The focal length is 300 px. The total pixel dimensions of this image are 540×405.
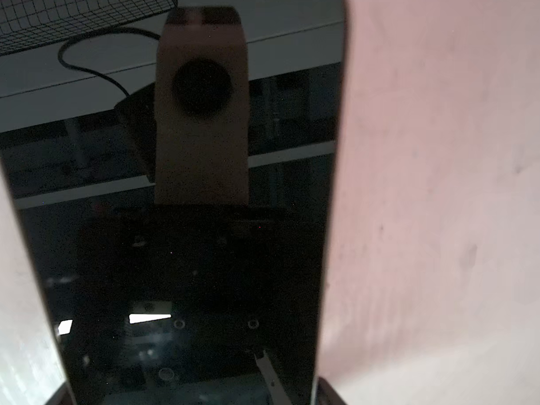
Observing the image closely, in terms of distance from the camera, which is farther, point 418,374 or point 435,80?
point 418,374

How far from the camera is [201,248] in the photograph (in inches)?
2.89

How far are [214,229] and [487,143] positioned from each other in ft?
0.22

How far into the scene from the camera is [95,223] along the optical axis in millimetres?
66

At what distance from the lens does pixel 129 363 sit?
2.95 inches

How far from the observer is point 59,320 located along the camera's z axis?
6.9 centimetres

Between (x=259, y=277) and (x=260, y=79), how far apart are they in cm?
4.5

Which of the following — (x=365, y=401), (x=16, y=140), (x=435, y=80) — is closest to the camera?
(x=16, y=140)

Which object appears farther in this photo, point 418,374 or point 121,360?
point 418,374

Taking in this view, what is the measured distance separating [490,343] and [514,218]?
3.8 centimetres

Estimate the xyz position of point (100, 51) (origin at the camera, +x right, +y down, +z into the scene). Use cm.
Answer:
(-3.6, -3.0, 5.8)

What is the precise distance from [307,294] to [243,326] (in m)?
0.02

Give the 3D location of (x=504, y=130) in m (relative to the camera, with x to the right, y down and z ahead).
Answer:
(0.052, -0.015, 0.085)

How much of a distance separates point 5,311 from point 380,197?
107mm

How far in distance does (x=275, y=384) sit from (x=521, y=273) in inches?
2.88

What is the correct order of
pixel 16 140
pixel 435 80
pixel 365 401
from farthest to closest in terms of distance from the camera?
1. pixel 365 401
2. pixel 435 80
3. pixel 16 140

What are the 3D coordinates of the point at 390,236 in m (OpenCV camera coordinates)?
(0.030, 0.009, 0.088)

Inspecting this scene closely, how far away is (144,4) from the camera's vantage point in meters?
0.06

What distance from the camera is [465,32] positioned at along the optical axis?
76 millimetres

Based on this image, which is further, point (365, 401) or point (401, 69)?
point (365, 401)

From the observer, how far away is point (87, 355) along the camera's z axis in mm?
72

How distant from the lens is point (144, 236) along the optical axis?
0.228 ft

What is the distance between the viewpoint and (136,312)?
0.238 ft
